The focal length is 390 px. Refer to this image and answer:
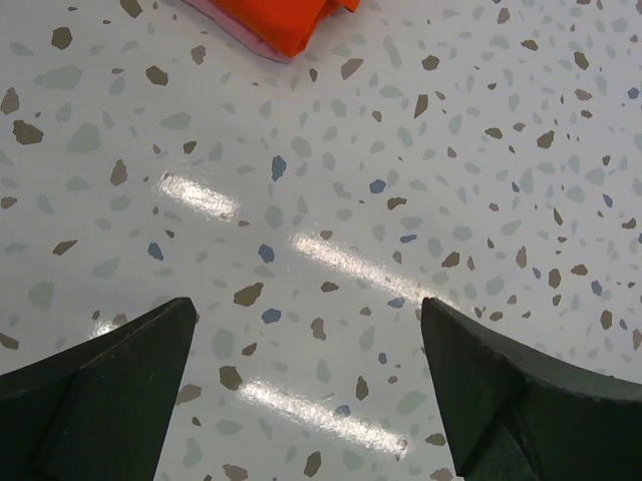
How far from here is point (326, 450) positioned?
0.318m

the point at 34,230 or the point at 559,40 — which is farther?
the point at 559,40

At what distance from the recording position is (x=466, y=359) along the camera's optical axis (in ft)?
0.340

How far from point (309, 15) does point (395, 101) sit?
0.365ft

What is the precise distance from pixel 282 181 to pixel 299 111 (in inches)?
2.55

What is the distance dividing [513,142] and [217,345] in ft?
1.088

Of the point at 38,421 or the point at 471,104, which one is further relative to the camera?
the point at 471,104

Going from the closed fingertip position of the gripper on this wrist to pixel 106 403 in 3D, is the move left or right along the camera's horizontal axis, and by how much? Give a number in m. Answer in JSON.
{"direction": "left", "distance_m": 0.043}

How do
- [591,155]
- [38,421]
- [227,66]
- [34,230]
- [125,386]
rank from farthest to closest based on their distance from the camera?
[591,155], [227,66], [34,230], [125,386], [38,421]

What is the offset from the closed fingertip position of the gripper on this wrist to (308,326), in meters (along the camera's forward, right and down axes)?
(0.176, -0.008, 0.044)

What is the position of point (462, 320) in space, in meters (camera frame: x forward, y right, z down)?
(0.119, 0.041, 0.023)

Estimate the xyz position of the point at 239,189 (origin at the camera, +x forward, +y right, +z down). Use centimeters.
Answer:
(32.4, -7.3, -4.5)

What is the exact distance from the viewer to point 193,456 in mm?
298

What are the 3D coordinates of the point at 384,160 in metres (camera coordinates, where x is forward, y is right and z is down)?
(0.352, 0.051, -0.075)

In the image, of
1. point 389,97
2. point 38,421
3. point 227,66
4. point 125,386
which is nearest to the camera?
point 38,421

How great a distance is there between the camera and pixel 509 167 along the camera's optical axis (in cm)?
37.7

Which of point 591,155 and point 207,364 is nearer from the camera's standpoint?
point 207,364

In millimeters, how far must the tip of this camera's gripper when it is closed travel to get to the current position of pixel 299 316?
180

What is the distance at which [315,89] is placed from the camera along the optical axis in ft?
1.132

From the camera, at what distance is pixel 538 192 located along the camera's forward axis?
0.381 metres

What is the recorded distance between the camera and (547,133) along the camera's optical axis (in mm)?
390

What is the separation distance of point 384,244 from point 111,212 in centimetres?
22.4

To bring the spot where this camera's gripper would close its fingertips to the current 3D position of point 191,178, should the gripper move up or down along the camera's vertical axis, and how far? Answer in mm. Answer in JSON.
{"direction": "up", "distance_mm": 77}

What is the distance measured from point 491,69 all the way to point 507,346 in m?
0.368

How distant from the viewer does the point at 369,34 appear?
0.361 m

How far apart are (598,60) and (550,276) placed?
0.789ft

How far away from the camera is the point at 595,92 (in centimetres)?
40.7
